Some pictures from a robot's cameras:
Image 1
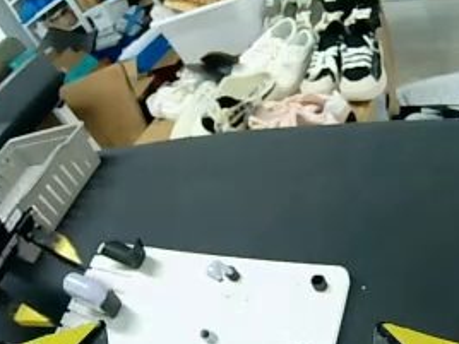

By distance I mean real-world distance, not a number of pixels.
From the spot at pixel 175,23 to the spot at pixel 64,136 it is 77.6 cm.
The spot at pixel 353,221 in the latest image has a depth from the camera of 30.9 cm.
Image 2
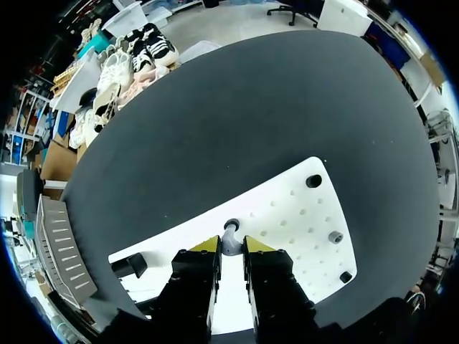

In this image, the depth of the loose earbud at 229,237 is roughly 9.3 cm.
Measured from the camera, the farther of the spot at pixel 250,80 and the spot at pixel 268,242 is the spot at pixel 250,80.
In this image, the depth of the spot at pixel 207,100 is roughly 14.8 cm.
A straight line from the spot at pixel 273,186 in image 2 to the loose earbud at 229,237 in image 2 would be 5.9 cm long.
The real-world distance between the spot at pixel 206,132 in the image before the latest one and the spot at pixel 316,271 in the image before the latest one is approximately 63.9 cm.
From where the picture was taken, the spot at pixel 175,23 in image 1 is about 121.7 cm away.
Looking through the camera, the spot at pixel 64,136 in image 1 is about 60.8 cm away.
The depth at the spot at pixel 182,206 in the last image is 14.3 cm.
